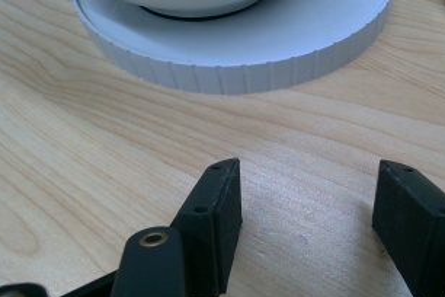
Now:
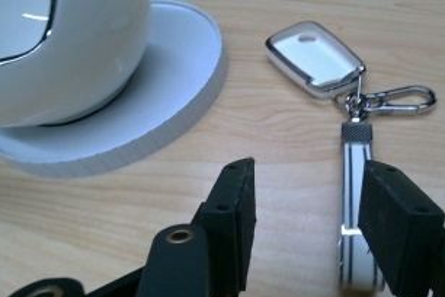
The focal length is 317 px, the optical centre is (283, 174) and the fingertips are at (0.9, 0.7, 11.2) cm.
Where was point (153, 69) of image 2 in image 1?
out of view
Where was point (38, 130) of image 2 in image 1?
[149, 17]
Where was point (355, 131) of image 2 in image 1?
out of view
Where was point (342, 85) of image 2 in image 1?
out of view
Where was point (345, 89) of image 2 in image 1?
out of view
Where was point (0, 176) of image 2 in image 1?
[97, 71]
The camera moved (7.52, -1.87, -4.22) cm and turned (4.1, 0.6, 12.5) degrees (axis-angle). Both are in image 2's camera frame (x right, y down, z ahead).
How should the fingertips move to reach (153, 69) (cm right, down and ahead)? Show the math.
Same point in image 1: out of view, so can't triangulate
Estimated depth ~ 20.9 cm
Right of the camera = (x - centre x) * depth / focal length = (153 - 283) * 20.9 / 317 = -8.6 cm
Down from the camera = (y - centre y) * depth / focal length = (69 - 174) * 20.9 / 317 = -6.9 cm
Offset = (right, down, depth) - fingertips = (-8.6, -6.9, 20.9) - (0.9, 0.7, 11.2) = (-9.5, -7.6, 9.7) cm
Is that point where the fingertips would close? no
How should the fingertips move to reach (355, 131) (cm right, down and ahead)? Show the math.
Same point in image 1: out of view, so can't triangulate
Estimated depth ~ 16.6 cm
Right of the camera = (x - centre x) * depth / focal length = (355 - 283) * 16.6 / 317 = 3.8 cm
Down from the camera = (y - centre y) * depth / focal length = (131 - 174) * 16.6 / 317 = -2.3 cm
Offset = (right, down, depth) - fingertips = (3.8, -2.3, 16.6) - (0.9, 0.7, 11.2) = (2.9, -3.0, 5.4) cm
Is that point where the fingertips would close? no
